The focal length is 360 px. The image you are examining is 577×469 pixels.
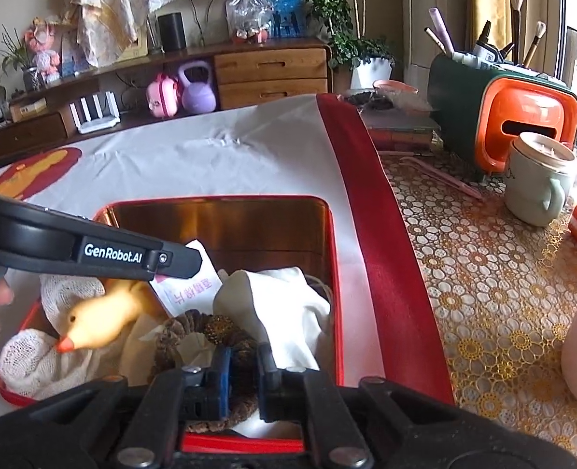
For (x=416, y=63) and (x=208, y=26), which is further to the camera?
(x=208, y=26)

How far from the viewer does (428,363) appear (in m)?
0.206

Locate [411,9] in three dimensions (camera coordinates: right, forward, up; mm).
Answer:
(580, 1321, 1015)

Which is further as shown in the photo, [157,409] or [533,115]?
[533,115]

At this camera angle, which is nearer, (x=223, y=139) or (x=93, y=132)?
(x=223, y=139)

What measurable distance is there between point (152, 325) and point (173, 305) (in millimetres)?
16

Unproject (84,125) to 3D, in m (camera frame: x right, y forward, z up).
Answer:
(-1.052, 1.620, 0.603)

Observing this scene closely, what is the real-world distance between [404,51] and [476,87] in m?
1.414

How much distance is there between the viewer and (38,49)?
56.54 inches

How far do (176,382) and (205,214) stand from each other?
191mm

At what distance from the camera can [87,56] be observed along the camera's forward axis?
4.966ft

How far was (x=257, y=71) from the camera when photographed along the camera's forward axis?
1469mm

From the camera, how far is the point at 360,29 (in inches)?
58.33

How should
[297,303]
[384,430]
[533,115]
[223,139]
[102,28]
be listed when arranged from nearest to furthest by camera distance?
[384,430] < [297,303] < [533,115] < [223,139] < [102,28]

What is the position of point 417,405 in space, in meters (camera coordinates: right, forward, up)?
(0.033, 0.079, -0.041)

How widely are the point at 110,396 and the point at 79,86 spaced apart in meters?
1.969

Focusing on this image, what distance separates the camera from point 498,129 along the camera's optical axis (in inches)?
13.77

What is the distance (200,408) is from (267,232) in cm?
19.0

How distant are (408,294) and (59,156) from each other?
600mm

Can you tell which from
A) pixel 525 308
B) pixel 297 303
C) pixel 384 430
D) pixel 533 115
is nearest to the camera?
pixel 384 430

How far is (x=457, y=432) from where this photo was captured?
6.3 centimetres

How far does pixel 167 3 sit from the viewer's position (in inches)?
57.64

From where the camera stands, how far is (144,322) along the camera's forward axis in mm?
179
